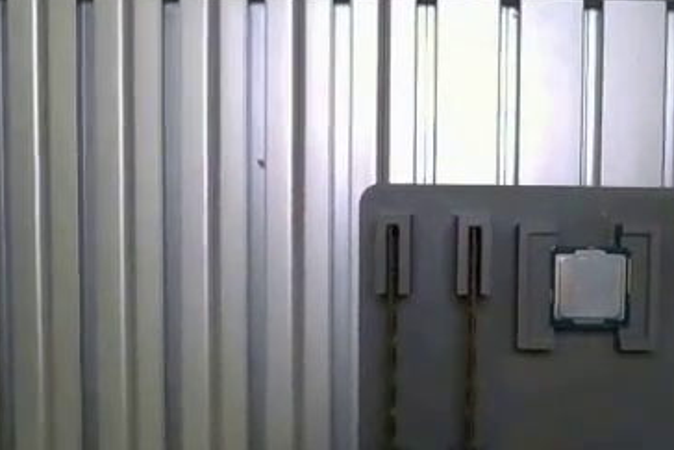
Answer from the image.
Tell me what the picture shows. The picture shows a gray tray holding a square computer chip and two thin upright strips, resting on a ridged metal surface.
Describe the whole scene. A dark gray tray with a rounded corner sits at the lower right on a ridged, silvery metal surface. A square, silver-topped computer chip sits between two raised brackets on the tray, and to its left are two narrow slotted holders with thin strips running down from them. Bright light reflects off the metal near the top right.
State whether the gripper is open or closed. No gripper is visible in the photo, so I can't tell.
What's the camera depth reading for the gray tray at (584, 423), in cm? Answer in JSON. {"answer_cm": 34.5}
